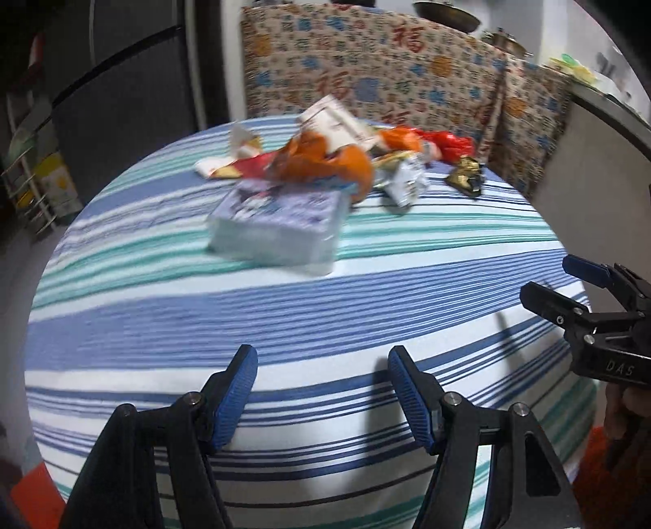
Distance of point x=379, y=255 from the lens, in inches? 7.1 inches from the camera.
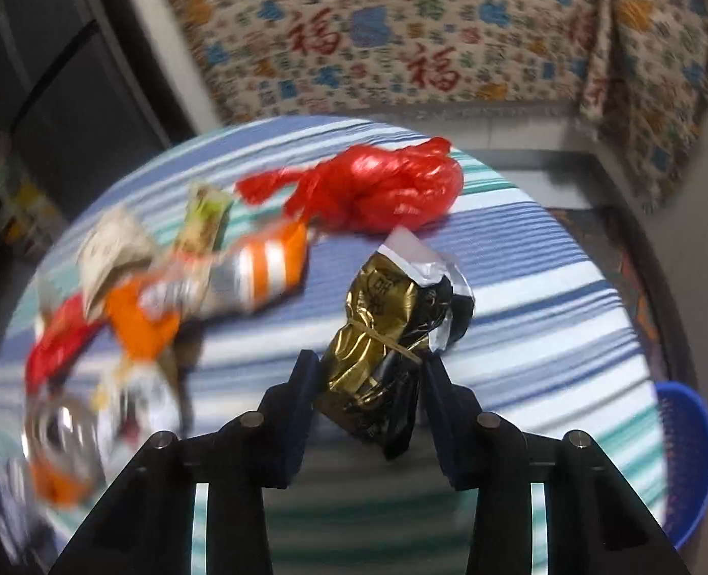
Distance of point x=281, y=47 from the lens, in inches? 20.7 inches from the camera.
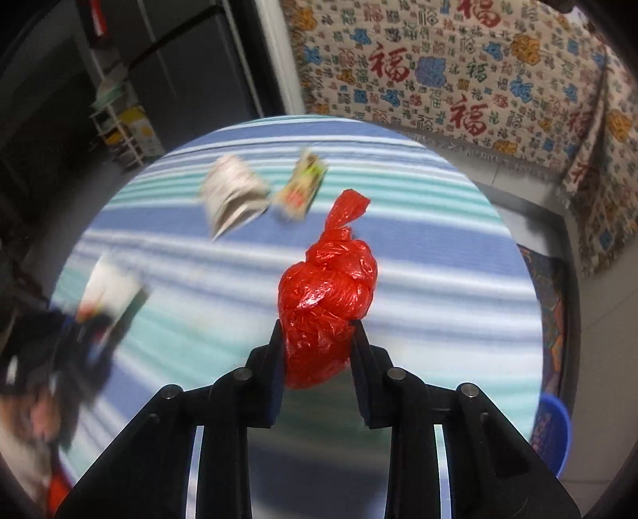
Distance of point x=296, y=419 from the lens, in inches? 5.3 inches from the camera.
